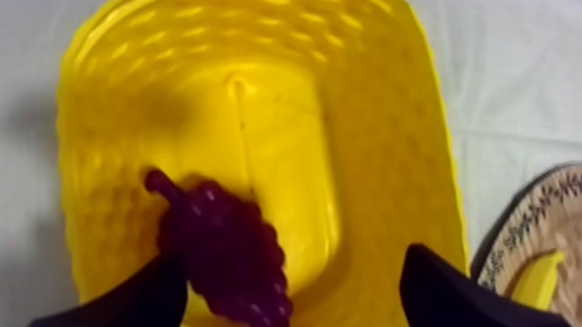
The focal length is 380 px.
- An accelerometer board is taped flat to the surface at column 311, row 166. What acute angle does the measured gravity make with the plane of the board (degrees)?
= 87
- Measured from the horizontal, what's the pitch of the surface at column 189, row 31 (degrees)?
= 83
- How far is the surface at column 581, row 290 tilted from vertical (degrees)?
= 89
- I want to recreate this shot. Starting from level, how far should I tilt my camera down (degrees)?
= 80
